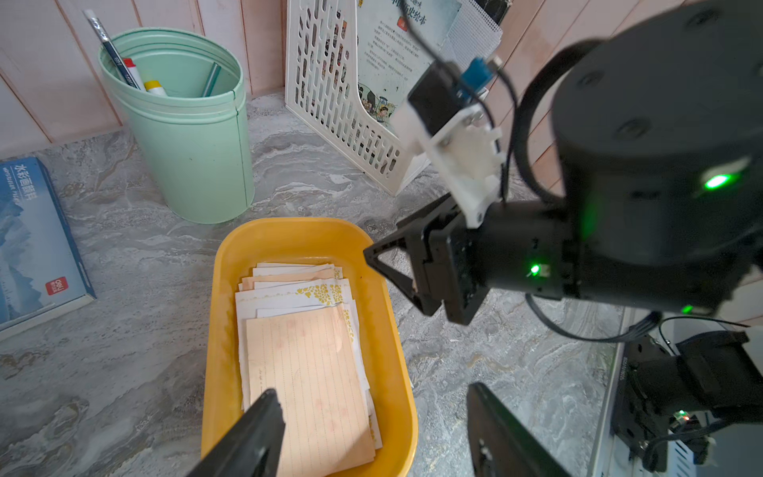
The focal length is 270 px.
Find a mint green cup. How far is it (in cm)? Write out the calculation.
Location: (189, 131)
Edges: (139, 145), (245, 91)
Size in pixels = √((245 − 139)² + (145 − 91)²) = 119 px
Actual size ≈ 10.6 cm
Depth = focal length × actual size ÷ size in pixels = 270 × 10.6 ÷ 119 = 24.1 cm
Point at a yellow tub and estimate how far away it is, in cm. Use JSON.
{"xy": [300, 241], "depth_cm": 30.2}
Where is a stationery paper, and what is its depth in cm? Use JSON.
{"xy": [298, 346], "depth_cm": 27.3}
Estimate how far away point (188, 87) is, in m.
0.28
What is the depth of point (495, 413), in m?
0.08
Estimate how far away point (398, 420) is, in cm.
23.9
